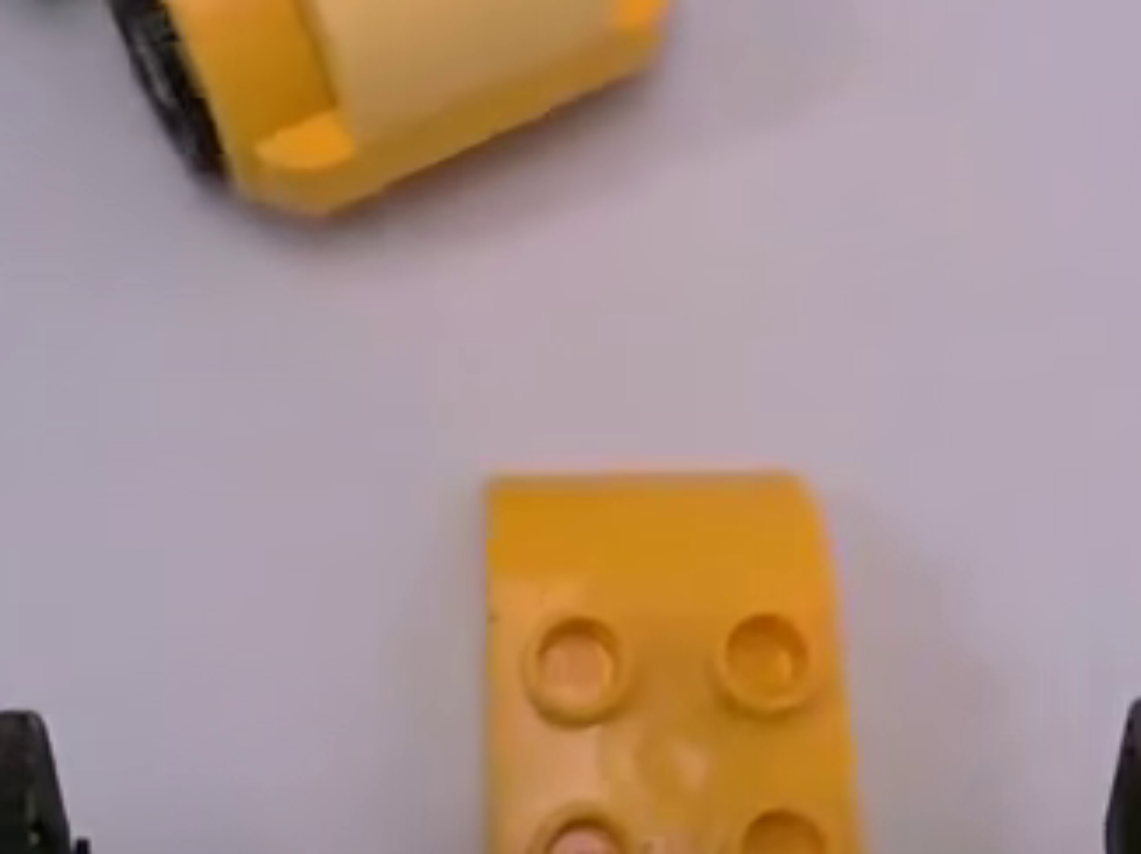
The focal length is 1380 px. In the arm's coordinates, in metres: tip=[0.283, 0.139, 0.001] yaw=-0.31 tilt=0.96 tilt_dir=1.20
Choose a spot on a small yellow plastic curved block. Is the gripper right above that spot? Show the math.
Small yellow plastic curved block: at (677, 796)
Where the gripper would land: (573, 818)
Offset right in the picture ≈ 0.008 m
Offset up in the picture ≈ 0.001 m
Picture right, in the arm's axes = (cos(yaw), sin(yaw)) = (cos(-0.31), sin(-0.31)) = (0.952, -0.305)
Picture up, in the arm's axes = (-sin(yaw), cos(yaw)) = (0.305, 0.952)
Move = offset right × picture right + offset up × picture up = 0.008 × (0.952, -0.305) + 0.001 × (0.305, 0.952) = (0.008, -0.001) m
Target = tip + move = (0.283, 0.139) + (0.008, -0.001) = (0.291, 0.138) m
Length of the move = √(0.008² + (-0.001)²) = 0.008 m
Lined up (within 0.02 m)? 0.008 < 0.02, so yes
